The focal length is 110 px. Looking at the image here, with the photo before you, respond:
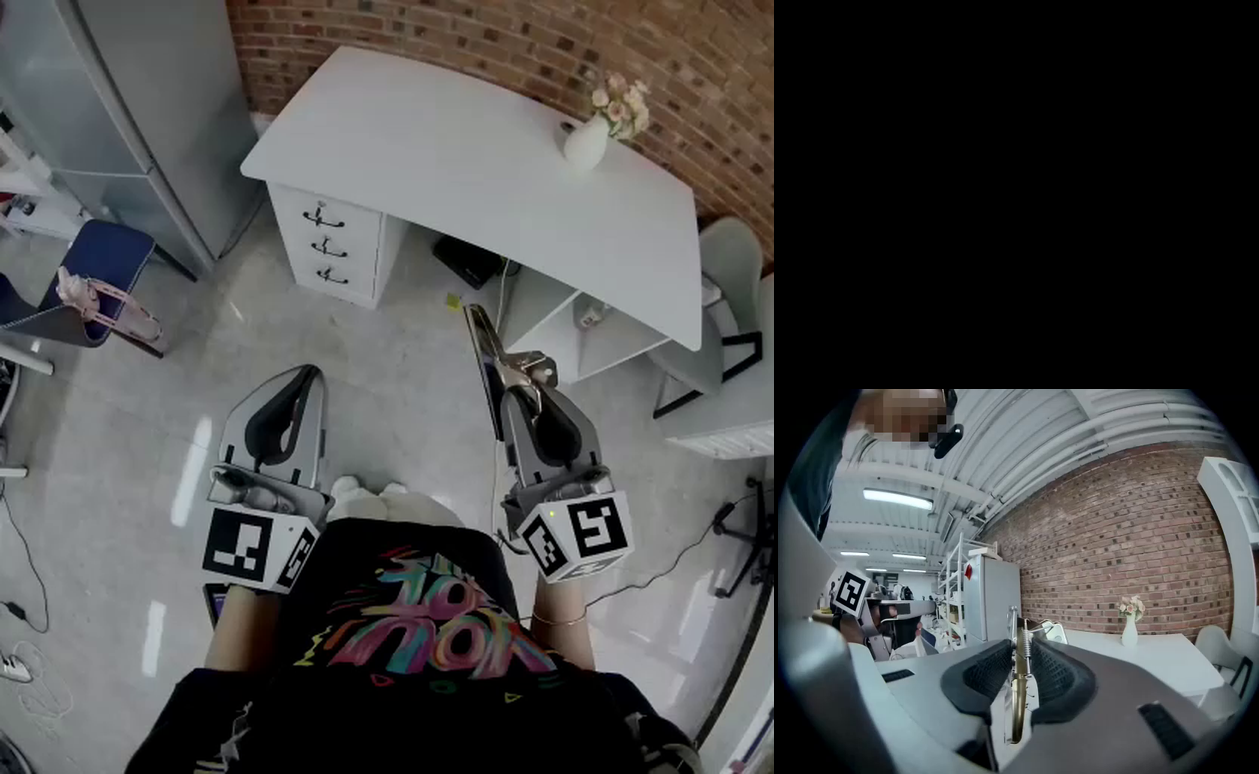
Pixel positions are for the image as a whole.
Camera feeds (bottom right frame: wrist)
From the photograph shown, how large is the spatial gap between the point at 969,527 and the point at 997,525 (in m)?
0.736

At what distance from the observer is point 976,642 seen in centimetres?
113.5

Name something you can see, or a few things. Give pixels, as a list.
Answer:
- white flower vase (1130, 630)
- table (1140, 659)

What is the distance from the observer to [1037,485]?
1.386 metres

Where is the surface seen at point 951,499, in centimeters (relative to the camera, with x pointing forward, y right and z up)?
(185.9, -143.6, 170.3)

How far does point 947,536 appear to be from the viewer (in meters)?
2.701

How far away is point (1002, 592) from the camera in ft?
4.165

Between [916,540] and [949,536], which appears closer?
[949,536]

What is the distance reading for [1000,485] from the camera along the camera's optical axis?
1324mm

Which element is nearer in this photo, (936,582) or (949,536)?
(949,536)

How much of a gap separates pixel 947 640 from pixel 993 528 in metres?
2.740

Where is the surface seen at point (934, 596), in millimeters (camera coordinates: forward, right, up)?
(3908, -3407, -580)

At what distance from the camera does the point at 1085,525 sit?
3.221ft

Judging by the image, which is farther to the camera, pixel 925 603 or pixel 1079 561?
pixel 1079 561

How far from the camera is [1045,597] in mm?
1281

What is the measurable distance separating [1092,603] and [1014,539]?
1.419 m

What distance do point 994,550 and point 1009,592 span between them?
3.159 feet

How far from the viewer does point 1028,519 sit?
1558mm
